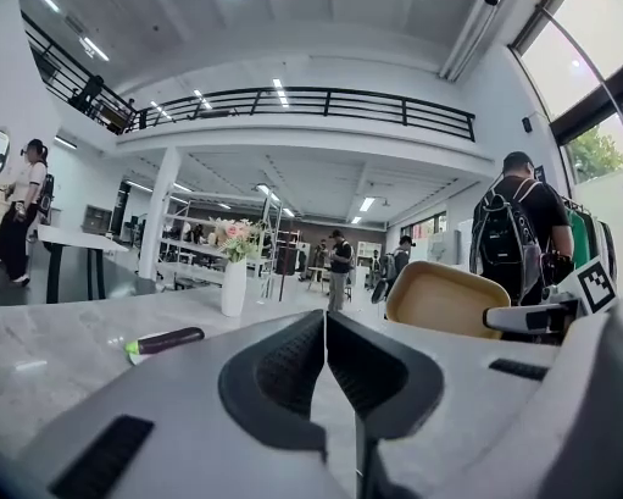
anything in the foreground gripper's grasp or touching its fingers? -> nothing
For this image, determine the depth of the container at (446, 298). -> 0.24 m
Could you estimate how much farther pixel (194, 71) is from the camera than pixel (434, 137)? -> 1.11 m
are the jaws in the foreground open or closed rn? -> The gripper is closed, with its fingertips together.
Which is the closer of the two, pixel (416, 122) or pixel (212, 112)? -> pixel (416, 122)
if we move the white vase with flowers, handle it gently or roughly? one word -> Gently
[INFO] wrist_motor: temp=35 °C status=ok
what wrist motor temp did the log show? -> 35 °C
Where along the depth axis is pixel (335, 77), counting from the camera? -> 2.59 m
